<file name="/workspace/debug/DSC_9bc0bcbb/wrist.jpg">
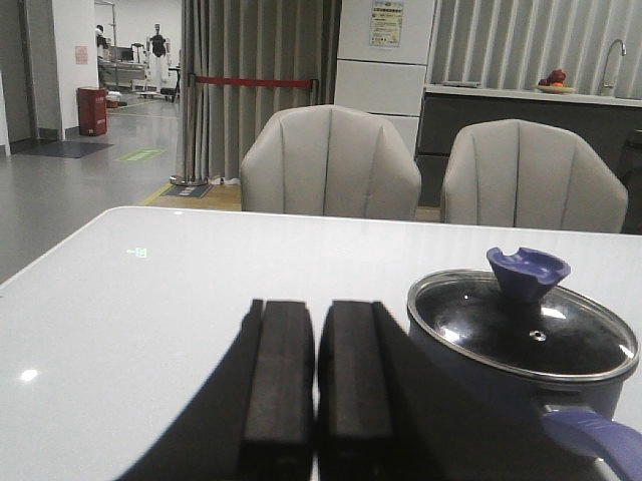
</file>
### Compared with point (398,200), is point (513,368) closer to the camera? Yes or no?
Yes.

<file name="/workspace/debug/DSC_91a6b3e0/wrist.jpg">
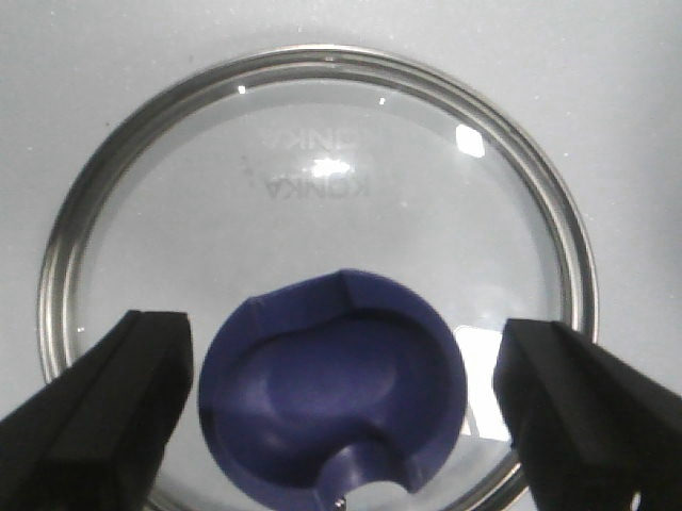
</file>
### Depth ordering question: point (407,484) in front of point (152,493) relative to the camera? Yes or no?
Yes.

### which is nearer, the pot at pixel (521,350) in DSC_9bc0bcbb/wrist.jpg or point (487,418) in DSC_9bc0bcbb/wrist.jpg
Point (487,418) in DSC_9bc0bcbb/wrist.jpg.

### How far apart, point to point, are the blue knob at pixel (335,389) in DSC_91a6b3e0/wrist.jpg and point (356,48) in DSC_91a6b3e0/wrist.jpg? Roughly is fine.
About 10 centimeters.

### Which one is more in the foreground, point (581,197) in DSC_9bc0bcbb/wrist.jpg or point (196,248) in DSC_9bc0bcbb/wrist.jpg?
Point (196,248) in DSC_9bc0bcbb/wrist.jpg.

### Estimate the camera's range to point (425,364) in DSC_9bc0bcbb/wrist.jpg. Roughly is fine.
About 9 centimeters.

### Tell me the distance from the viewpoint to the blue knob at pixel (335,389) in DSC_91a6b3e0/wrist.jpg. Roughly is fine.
About 12 centimeters.

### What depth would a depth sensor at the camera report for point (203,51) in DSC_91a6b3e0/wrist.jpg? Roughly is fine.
About 16 centimeters.

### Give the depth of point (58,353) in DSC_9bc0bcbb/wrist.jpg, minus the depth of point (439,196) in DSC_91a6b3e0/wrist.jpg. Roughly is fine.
29 centimeters.

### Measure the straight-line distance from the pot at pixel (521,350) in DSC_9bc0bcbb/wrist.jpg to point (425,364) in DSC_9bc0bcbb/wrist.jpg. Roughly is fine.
About 28 centimeters.

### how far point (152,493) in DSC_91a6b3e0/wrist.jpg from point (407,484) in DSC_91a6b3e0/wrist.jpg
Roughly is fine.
About 10 centimeters.

